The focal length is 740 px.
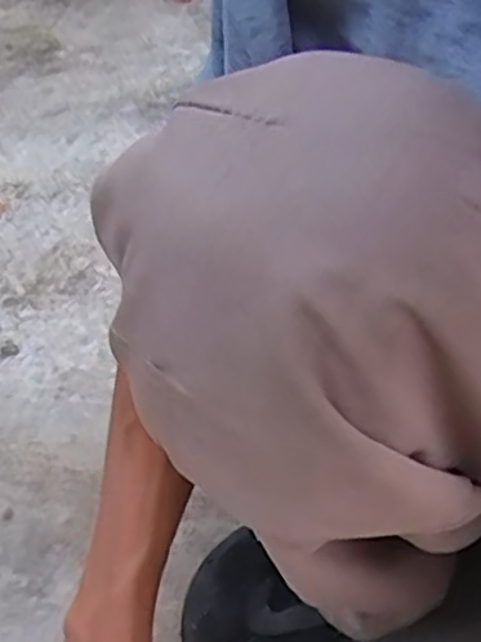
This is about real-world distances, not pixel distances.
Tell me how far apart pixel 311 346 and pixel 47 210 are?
75.1 cm

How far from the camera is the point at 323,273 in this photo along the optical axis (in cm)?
15.5

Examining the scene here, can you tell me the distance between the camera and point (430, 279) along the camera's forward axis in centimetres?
15.6

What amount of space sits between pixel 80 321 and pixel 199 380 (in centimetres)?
58.4

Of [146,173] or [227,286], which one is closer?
[227,286]

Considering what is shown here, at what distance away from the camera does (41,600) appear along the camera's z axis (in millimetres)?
541

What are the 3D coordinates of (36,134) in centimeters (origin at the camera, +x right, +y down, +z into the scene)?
(-26.6, -24.3, 94.7)

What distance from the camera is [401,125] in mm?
163

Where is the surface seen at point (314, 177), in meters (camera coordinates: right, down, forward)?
(0.016, -0.031, 0.161)

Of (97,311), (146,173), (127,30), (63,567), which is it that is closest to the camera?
(146,173)

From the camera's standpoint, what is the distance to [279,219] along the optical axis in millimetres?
159

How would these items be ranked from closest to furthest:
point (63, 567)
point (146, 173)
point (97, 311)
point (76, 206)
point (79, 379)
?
point (146, 173), point (63, 567), point (79, 379), point (97, 311), point (76, 206)

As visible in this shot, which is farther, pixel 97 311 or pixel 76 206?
pixel 76 206

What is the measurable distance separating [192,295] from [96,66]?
3.308 ft

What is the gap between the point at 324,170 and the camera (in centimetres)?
16.1

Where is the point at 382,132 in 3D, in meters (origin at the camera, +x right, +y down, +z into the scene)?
(0.031, -0.042, 0.163)

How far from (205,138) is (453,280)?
6.6cm

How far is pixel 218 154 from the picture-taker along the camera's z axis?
17.2 centimetres

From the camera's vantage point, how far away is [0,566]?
557 millimetres

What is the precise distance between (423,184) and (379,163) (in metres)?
0.010

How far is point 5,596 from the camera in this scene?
21.37 inches

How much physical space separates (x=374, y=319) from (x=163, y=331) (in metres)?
0.050

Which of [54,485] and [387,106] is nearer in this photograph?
[387,106]
